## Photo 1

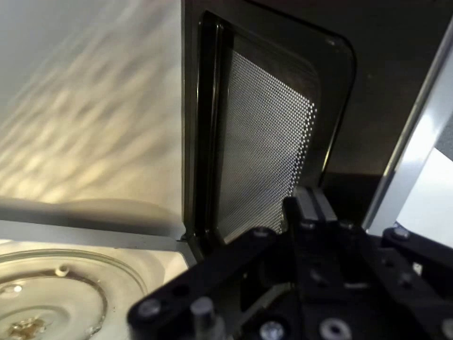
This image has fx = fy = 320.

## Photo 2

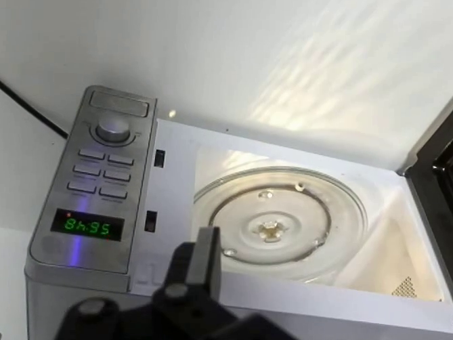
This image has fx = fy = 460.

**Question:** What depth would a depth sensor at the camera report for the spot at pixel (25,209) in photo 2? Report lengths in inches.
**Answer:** 27.0 in

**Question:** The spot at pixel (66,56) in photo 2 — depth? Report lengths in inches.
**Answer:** 20.3 in

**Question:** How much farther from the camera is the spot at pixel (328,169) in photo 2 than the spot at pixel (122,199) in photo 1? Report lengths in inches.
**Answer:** 7.7 in

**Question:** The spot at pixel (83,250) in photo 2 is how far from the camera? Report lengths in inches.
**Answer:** 14.6 in

